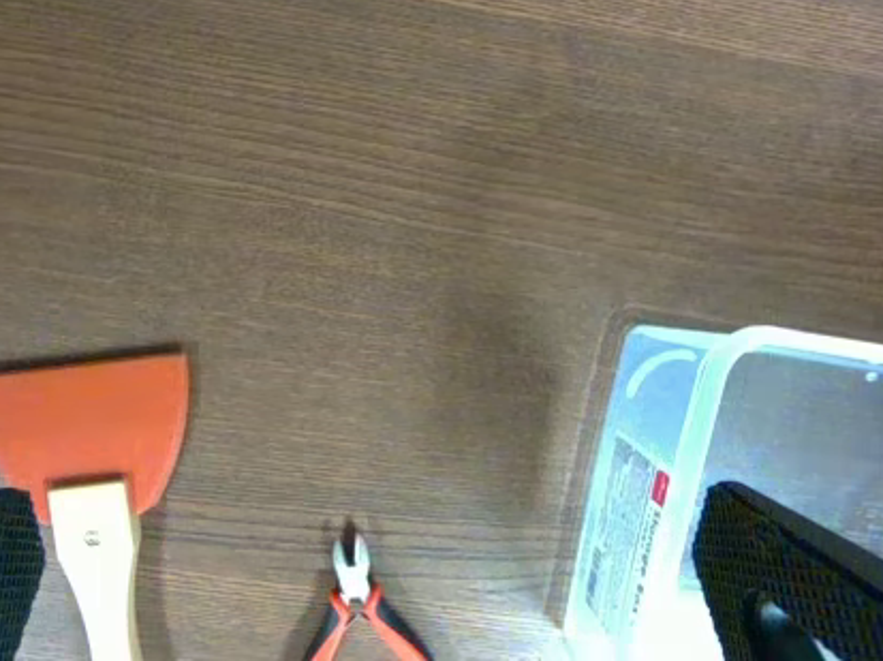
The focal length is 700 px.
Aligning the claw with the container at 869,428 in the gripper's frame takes 0.248 meters right and 0.147 meters down.
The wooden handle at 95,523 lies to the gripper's left.
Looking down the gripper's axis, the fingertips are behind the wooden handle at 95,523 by 0.158 meters.
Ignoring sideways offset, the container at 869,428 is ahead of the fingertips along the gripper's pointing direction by 0.206 meters.
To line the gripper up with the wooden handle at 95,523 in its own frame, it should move 0.125 meters left and 0.163 meters down.
